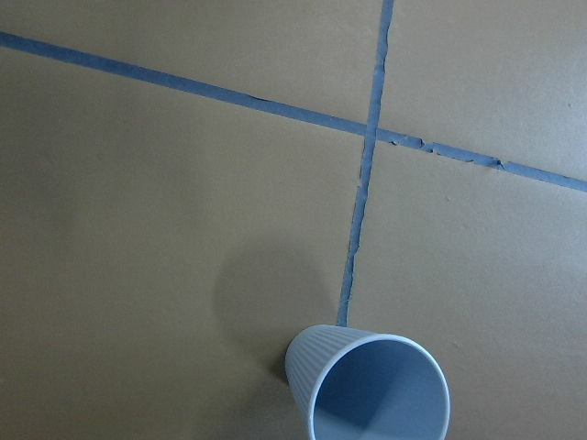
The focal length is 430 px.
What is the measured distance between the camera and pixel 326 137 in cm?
34.4

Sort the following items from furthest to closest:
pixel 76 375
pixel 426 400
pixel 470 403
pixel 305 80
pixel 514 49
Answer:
pixel 514 49 > pixel 470 403 > pixel 305 80 > pixel 76 375 > pixel 426 400

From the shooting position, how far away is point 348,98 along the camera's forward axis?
1.152ft

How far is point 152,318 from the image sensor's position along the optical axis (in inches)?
11.98

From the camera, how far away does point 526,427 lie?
381 millimetres

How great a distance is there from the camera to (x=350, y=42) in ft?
1.161

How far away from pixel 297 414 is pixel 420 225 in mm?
183

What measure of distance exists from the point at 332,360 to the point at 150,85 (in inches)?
9.04

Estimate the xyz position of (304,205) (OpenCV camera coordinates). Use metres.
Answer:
(0.009, -0.013, 0.337)

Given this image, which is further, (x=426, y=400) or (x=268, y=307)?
(x=268, y=307)

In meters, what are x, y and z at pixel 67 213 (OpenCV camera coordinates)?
(-0.156, -0.006, 0.293)

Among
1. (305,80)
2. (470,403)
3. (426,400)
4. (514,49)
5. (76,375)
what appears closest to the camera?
(426,400)

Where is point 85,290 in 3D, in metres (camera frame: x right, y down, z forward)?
(-0.143, 0.047, 0.294)

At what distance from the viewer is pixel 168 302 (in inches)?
12.11

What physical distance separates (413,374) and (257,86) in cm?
23.3

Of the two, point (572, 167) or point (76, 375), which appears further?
point (572, 167)

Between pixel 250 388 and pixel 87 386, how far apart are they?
113 millimetres

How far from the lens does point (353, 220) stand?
1.140ft

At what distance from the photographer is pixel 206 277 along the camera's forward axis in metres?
0.315

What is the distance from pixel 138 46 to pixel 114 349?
0.714 feet

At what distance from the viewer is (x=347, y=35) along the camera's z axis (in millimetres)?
353

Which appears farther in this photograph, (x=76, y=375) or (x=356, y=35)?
(x=356, y=35)

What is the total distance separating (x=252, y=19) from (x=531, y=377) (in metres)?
0.391
